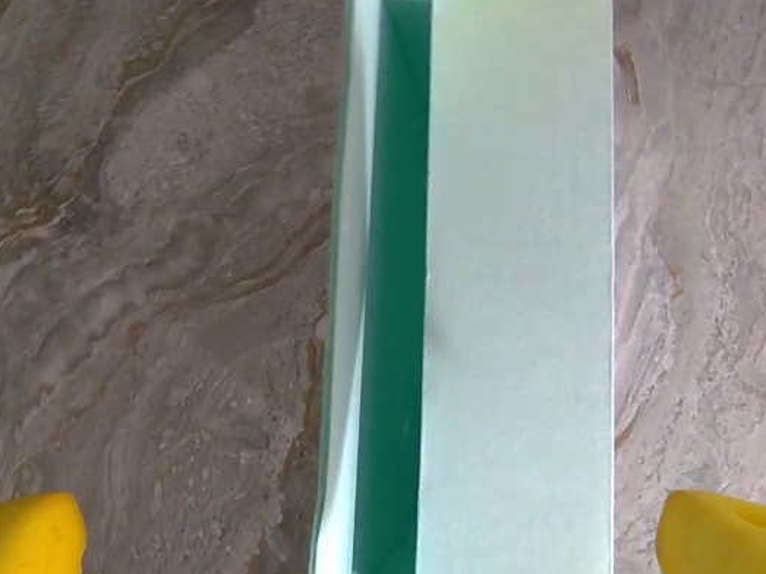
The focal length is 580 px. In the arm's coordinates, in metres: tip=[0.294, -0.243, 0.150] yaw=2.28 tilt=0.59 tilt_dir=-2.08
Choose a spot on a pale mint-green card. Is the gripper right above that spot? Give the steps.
Pale mint-green card: pixel (465, 524)
Where the gripper would land: (446, 437)
Offset right in the image: about 0.014 m
Offset up in the image: about -0.004 m
Image right, in the arm's axes = (cos(yaw), sin(yaw)) = (cos(2.28), sin(2.28)) = (-0.651, 0.759)
Image up, in the arm's axes = (-sin(yaw), cos(yaw)) = (-0.759, -0.651)
Move = offset right * image right + offset up * image up = 0.014 * (-0.651, 0.759) + (-0.004) * (-0.759, -0.651) = (-0.006, 0.013) m
Goal = tip + move = (0.294, -0.243) + (-0.006, 0.013) = (0.288, -0.230) m
Distance to move = sqrt((-0.006)^2 + 0.013^2) = 0.014 m
Lined up (within 0.02 m)? 0.014 < 0.02, so yes
